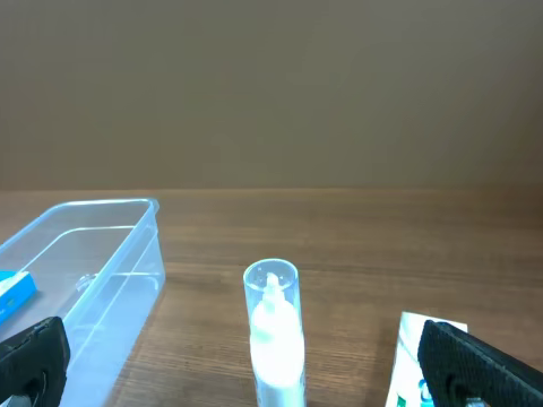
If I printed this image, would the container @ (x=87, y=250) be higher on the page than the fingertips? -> yes
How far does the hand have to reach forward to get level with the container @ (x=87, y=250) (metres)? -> 0.293 metres
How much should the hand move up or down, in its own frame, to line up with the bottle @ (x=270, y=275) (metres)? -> 0.044 metres down
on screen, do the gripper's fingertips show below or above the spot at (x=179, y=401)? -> above
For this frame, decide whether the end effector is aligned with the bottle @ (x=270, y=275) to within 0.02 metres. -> no
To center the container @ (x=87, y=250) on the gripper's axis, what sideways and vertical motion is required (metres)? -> 0.196 metres to the left, 0.158 metres down
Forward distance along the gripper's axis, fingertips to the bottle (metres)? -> 0.089 metres
